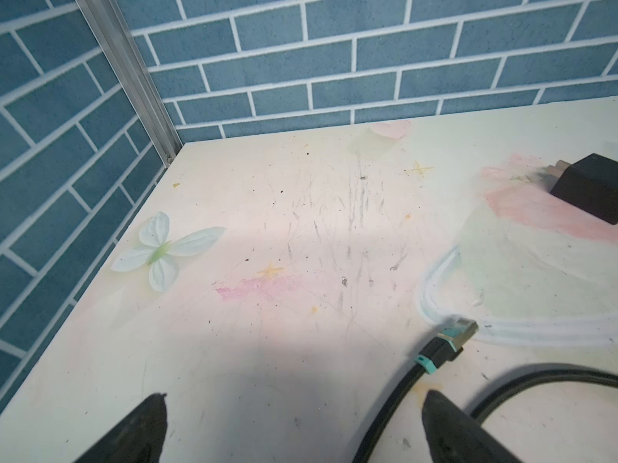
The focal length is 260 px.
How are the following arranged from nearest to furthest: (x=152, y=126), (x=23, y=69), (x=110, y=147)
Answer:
1. (x=23, y=69)
2. (x=110, y=147)
3. (x=152, y=126)

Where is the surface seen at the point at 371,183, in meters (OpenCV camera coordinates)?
(0.068, -0.048, 0.297)

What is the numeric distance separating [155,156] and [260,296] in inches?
14.23

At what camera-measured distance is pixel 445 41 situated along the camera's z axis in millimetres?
359

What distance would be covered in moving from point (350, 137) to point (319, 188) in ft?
0.36

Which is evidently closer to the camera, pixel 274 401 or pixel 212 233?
pixel 274 401

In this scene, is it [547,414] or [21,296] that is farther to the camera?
[21,296]

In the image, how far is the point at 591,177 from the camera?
0.23 meters

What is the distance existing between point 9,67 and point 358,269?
1.274ft

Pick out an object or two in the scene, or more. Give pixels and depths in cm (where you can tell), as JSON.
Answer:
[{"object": "table", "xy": [292, 241], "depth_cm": 25.1}, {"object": "black cable", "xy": [400, 397]}]

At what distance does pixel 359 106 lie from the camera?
0.41 meters

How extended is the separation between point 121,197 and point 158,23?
8.89 inches

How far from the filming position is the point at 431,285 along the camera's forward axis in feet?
0.67

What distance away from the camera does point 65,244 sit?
0.921 ft

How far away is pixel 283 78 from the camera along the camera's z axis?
394mm

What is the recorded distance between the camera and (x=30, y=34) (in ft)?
0.90

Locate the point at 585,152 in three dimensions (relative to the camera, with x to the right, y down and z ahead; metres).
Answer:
(0.283, -0.075, 0.295)

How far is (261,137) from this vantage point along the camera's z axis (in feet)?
1.32
